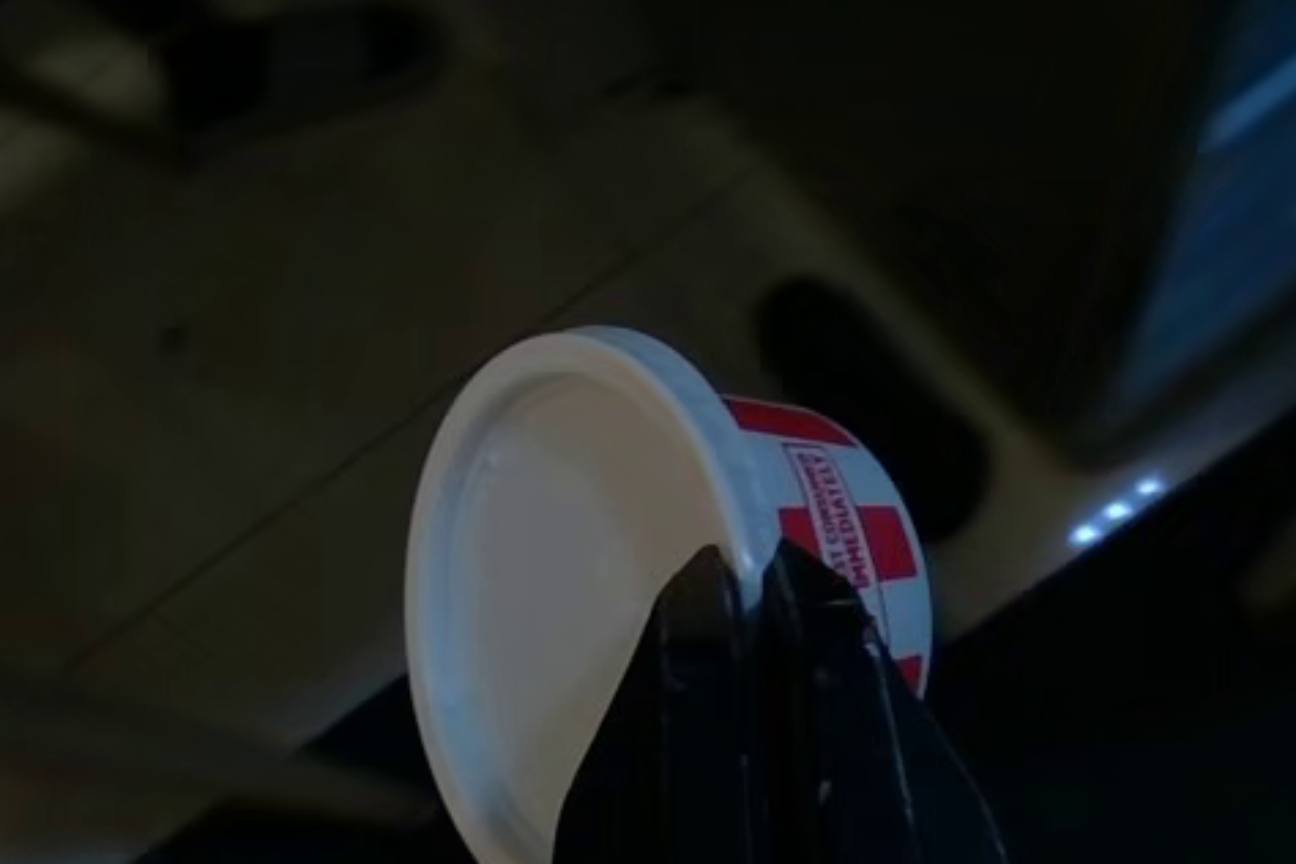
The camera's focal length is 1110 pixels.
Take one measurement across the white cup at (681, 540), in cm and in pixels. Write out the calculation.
Actual span: about 7.6 cm
Edge pixels: (414, 700), (853, 438)
Span in the image = sqrt((853 - 414)^2 + (700 - 438)^2) = 511 px
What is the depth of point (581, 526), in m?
0.15
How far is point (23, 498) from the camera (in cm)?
86.7
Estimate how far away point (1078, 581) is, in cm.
60.0
